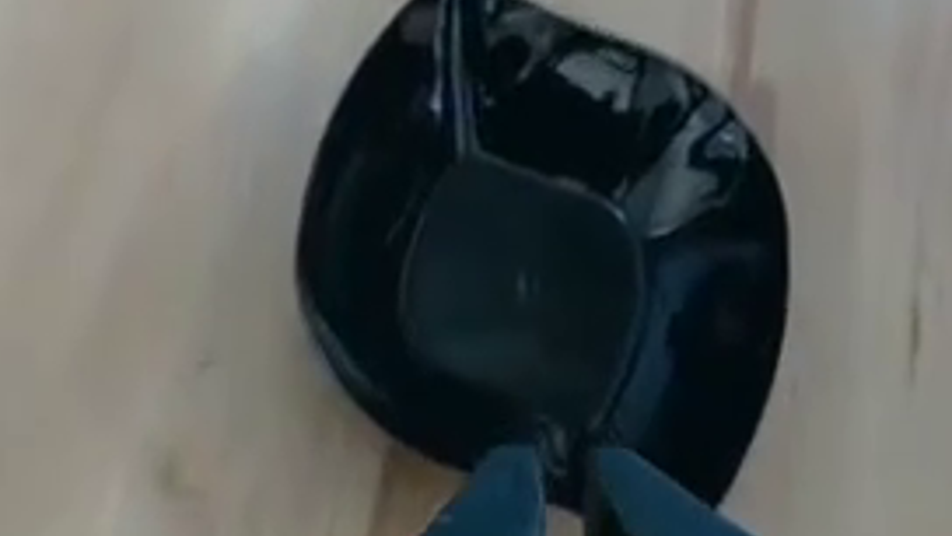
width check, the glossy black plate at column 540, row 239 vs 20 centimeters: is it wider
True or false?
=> false
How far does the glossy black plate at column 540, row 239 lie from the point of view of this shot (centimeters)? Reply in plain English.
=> The range from the camera to the glossy black plate at column 540, row 239 is 21.0 centimeters.
